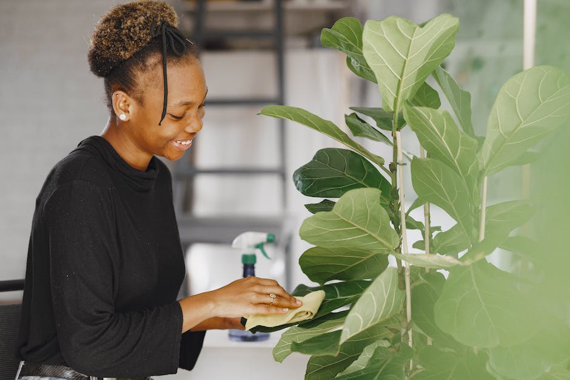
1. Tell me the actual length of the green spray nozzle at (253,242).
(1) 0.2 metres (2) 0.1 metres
2
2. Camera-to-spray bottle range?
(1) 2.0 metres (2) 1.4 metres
1
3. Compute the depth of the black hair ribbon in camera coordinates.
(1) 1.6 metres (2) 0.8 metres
1
